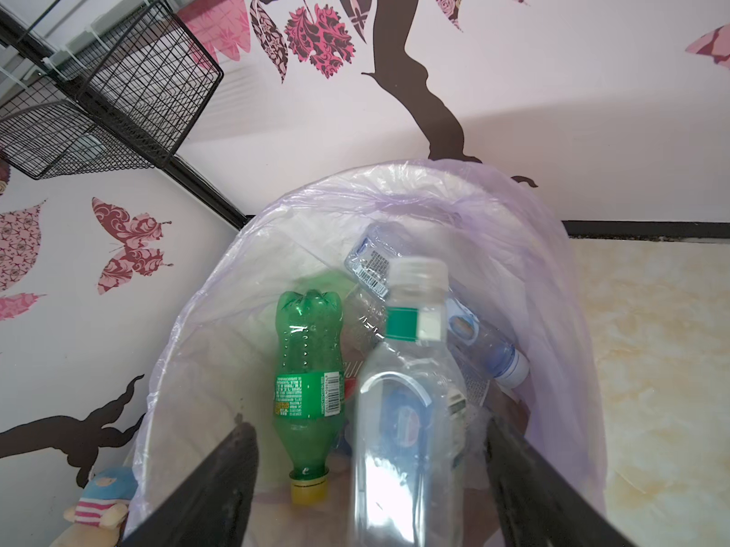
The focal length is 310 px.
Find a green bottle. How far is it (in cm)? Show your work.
Pixel: (307, 411)
Opposite edges: (275, 397), (343, 397)
Span in the image = 343 − 275 = 68 px
Real span ≈ 5.9 cm
Distance from the camera = focal length × real span ÷ span in the image = 310 × 5.9 ÷ 68 = 26.9 cm
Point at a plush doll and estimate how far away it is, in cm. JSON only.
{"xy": [97, 515], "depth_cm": 49.0}
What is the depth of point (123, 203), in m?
0.622
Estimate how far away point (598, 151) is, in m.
0.376
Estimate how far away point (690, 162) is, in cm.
35.1
